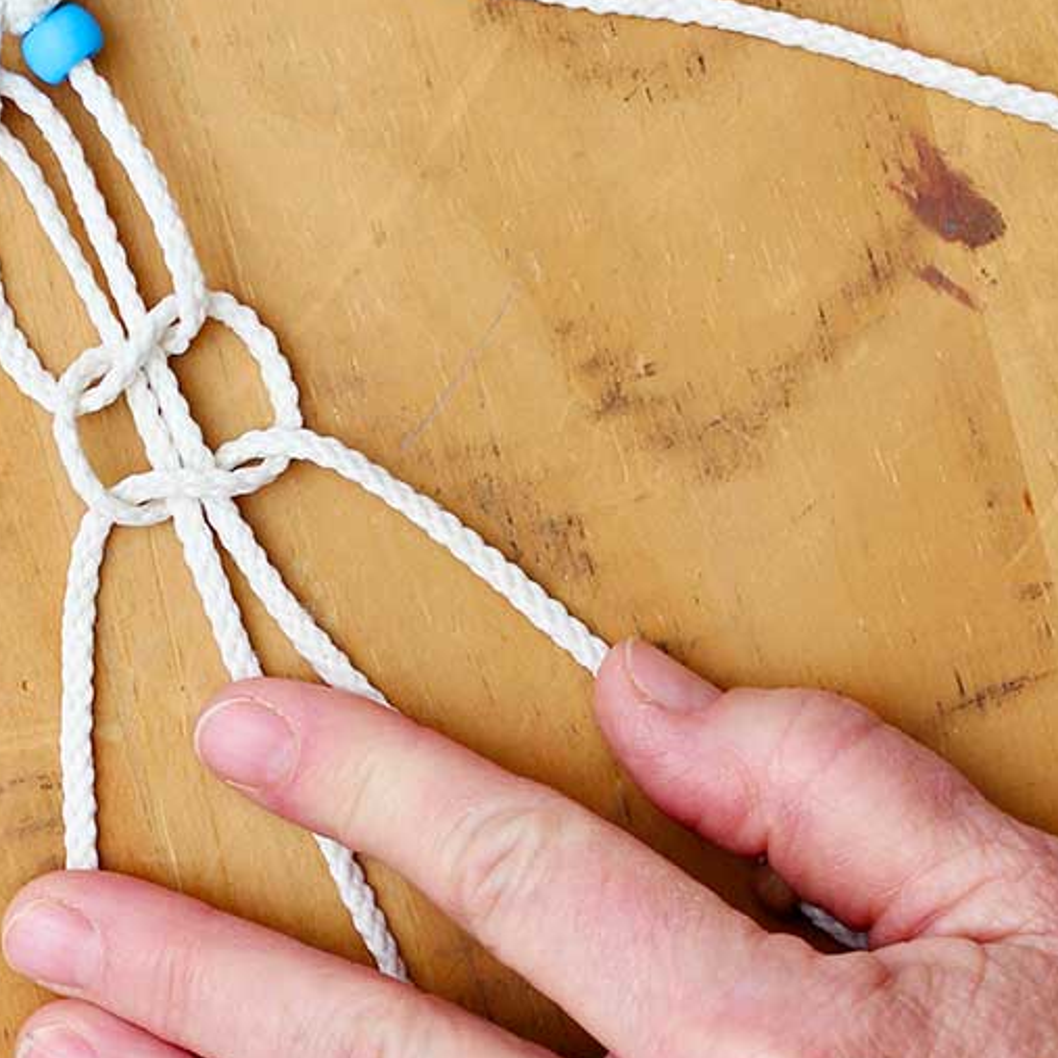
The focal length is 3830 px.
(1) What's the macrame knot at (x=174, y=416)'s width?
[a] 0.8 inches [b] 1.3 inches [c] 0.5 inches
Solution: b
